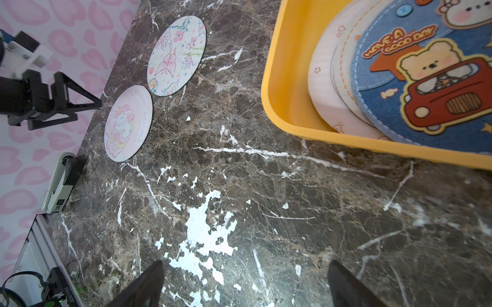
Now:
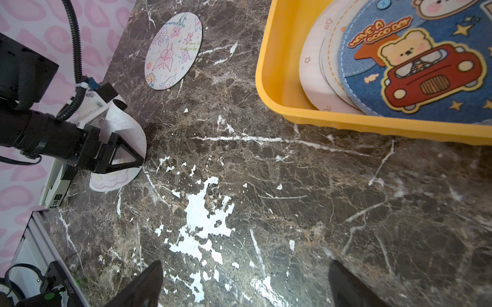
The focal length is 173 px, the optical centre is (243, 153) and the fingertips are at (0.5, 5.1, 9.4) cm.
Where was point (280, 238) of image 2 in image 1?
[285, 262]
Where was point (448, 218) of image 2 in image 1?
[476, 254]
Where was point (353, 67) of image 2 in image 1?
[368, 80]
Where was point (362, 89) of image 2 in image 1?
[378, 105]
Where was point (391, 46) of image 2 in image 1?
[412, 58]
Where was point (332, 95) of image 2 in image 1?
[344, 109]
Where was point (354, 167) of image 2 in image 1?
[367, 189]
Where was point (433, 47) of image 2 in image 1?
[462, 60]
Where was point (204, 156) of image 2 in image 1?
[206, 168]
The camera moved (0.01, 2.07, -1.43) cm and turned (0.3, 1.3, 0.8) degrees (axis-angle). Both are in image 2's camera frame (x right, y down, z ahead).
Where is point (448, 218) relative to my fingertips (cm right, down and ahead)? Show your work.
Match in image 1: (476, 254)
Lens distortion: small
Without the rotation = (476, 254) rotated by (-0.3, -1.3, -0.8) degrees = (467, 249)
Parallax in y = 249 - 218 = 31 px
Pixels from centre = 249 - 153 = 96 px
Depth = (focal length * move down - pixels from centre * move ahead) / parallax = (173 * 2.07 - 96 * (-1.43)) / 31 = (358.11 - (-137.28)) / 31 = 495.39 / 31 = 16.0 cm
Right of the camera ≈ 19.0 cm
Down from the camera ≈ 5.7 cm
From the fingertips = (right, down, depth) - fingertips = (19.0, 5.7, 16.0) - (0.5, 5.1, 9.4) = (18.5, 0.6, 6.6) cm
Would closing now pinch that exact spot? no
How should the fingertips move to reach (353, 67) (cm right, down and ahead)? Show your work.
Match in image 1: (368, 80)
Lens distortion: small, but non-square pixels can throw off triangulation
Estimated depth ≈ 20.5 cm
Right of the camera ≈ 13.1 cm
Down from the camera ≈ -9.6 cm
From the fingertips = (right, down, depth) - fingertips = (13.1, -9.6, 20.5) - (0.5, 5.1, 9.4) = (12.6, -14.7, 11.1) cm
Would closing now pinch that exact spot? no
